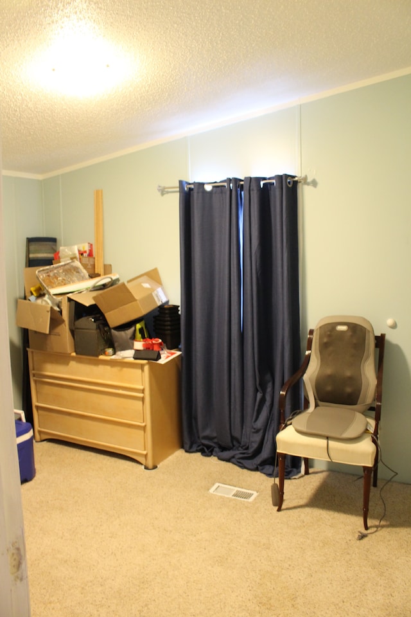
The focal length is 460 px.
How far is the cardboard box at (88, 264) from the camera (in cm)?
408.2
